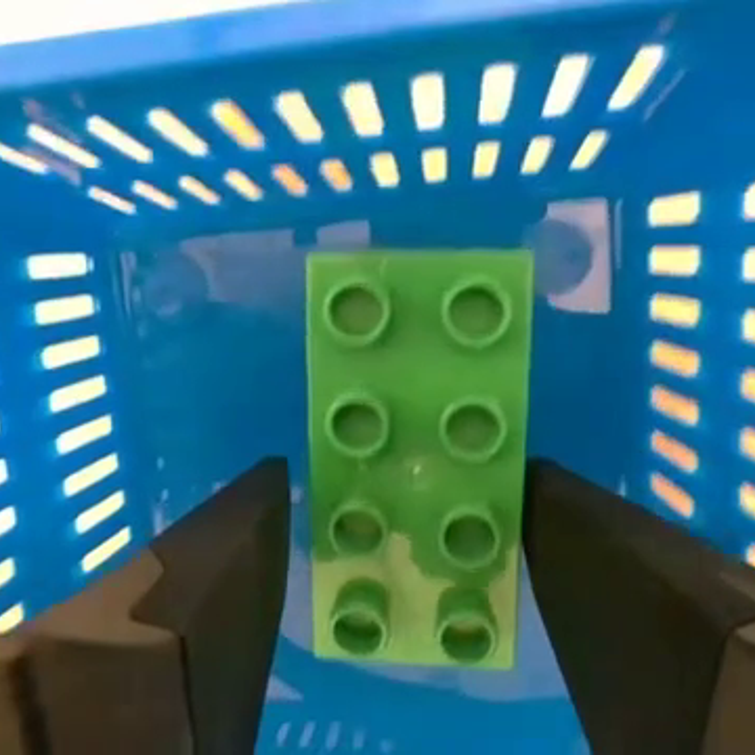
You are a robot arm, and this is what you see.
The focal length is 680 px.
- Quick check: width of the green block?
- I'd put it at 0.03 m.
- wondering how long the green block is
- Roughly 0.07 m at its longest.
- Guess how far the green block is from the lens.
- 0.10 m, roughly.
